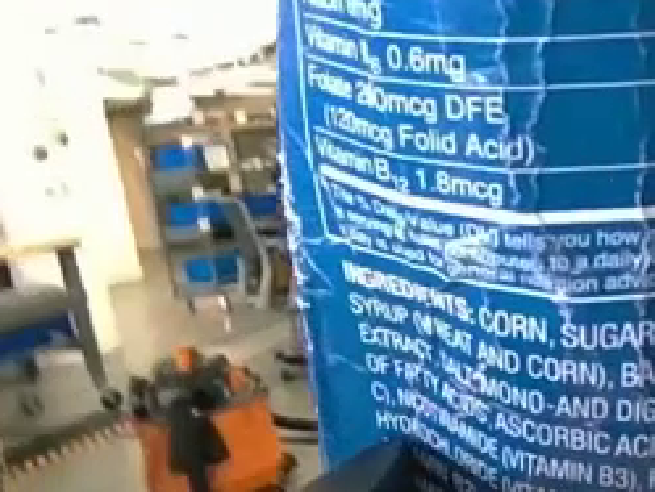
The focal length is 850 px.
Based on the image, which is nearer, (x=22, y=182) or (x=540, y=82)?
(x=540, y=82)

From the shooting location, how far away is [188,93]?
5143mm

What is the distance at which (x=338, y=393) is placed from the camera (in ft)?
0.35

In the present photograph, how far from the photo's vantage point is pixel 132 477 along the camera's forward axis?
3.59m

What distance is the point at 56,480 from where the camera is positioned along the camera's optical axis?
12.416 ft

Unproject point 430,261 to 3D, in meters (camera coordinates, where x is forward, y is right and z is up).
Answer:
(0.092, 0.011, -0.002)

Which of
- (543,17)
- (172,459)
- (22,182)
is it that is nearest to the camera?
(543,17)

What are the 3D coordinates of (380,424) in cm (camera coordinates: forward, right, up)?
(10.3, 0.6, -2.2)

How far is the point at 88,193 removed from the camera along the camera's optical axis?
4.97m

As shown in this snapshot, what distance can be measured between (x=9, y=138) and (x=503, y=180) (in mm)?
5054

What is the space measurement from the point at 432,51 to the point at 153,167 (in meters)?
5.03

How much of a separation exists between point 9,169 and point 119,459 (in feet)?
5.77

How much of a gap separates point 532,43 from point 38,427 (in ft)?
13.89

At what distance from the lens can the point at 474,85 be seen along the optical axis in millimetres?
85

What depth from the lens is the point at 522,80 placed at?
0.270 ft

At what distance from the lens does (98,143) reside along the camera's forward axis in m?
5.00

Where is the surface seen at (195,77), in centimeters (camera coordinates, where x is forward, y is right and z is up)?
(518.3, -68.6, 92.8)

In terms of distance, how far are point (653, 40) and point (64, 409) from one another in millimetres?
4358

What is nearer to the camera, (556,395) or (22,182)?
(556,395)

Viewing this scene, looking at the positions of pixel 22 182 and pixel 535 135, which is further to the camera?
pixel 22 182

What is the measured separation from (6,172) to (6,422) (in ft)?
4.67

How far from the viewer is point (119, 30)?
16.723 feet

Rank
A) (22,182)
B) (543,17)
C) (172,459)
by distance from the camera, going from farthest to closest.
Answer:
(22,182) > (172,459) > (543,17)
